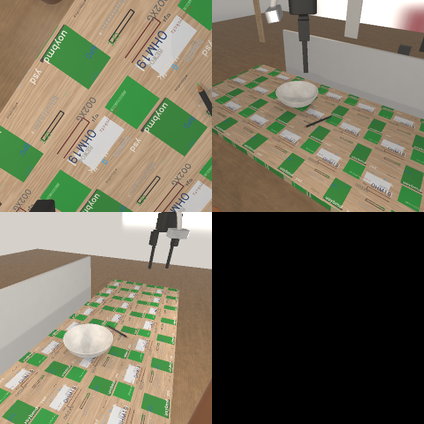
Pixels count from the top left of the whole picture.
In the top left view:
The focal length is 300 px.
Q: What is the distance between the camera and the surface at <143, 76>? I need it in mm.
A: Estimated at 409 mm.
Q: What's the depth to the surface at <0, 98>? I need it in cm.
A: About 105.7 cm from the camera.
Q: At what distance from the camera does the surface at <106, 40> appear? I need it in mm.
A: Approximately 404 mm.
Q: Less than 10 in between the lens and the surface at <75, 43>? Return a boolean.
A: False
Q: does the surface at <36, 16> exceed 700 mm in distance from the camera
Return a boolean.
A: True
